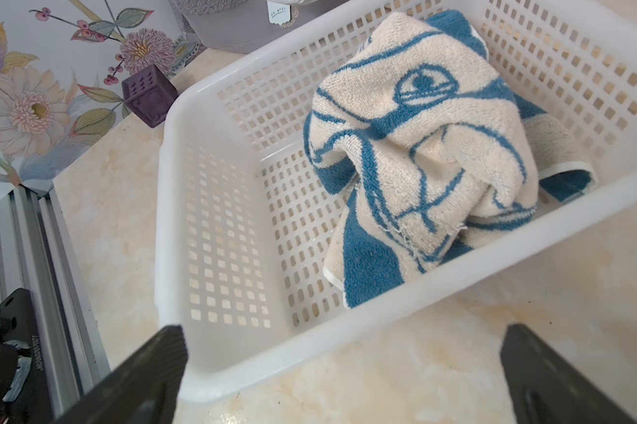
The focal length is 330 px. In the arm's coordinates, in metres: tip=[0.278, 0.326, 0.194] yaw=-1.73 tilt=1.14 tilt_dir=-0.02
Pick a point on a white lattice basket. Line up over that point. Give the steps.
White lattice basket: pixel (169, 247)
Where the gripper would land: (416, 400)
Offset right in the image ≈ -0.150 m
Offset up in the image ≈ 0.078 m
Image right, in the arm's axes = (cos(yaw), sin(yaw)) = (cos(-1.73), sin(-1.73)) = (-0.159, -0.987)
Image up, in the arm's axes = (-sin(yaw), cos(yaw)) = (0.987, -0.159)
Move = offset right * image right + offset up * image up = -0.150 * (-0.159, -0.987) + 0.078 * (0.987, -0.159) = (0.101, 0.136) m
Target = tip + move = (0.278, 0.326) + (0.101, 0.136) = (0.379, 0.462) m
Distance to move = sqrt(0.101^2 + 0.136^2) = 0.169 m
Lined up to begin with (within 0.02 m)? 0.169 >= 0.02, so no
